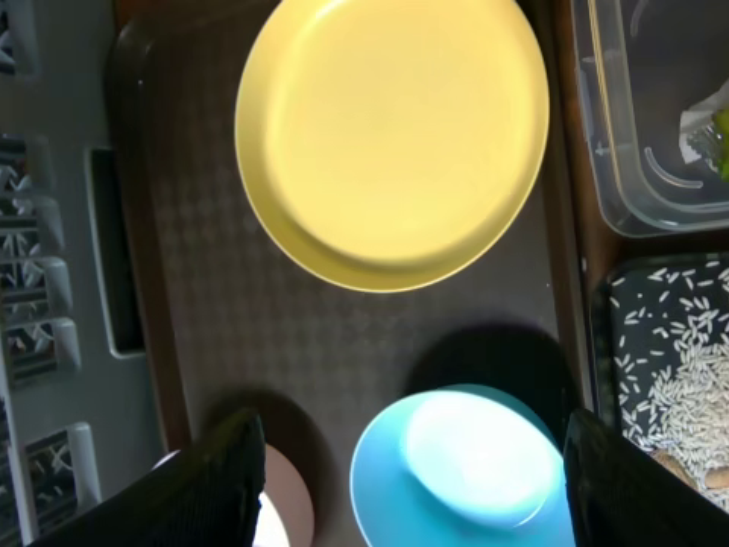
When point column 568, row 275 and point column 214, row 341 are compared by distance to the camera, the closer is point column 568, row 275.
